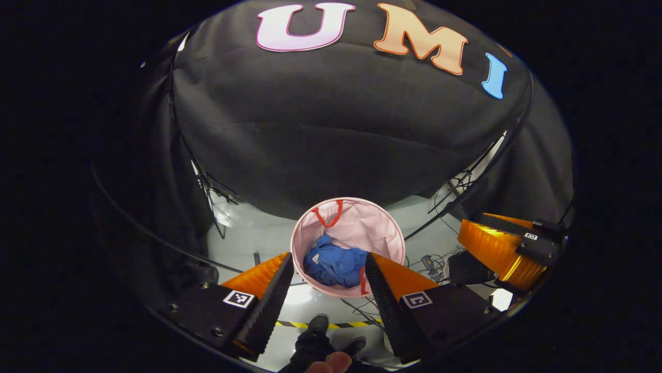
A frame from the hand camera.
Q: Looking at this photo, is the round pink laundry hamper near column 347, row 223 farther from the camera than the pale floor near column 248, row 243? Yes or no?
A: no
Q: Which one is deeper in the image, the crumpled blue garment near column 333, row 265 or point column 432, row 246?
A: Point column 432, row 246 is more distant.
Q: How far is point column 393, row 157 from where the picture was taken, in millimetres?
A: Approximately 594 millimetres.
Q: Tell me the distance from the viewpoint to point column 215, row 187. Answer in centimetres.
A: Depth: 76.5 centimetres.
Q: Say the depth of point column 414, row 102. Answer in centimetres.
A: It's roughly 43.6 centimetres from the lens.
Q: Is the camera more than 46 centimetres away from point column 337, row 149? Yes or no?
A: yes
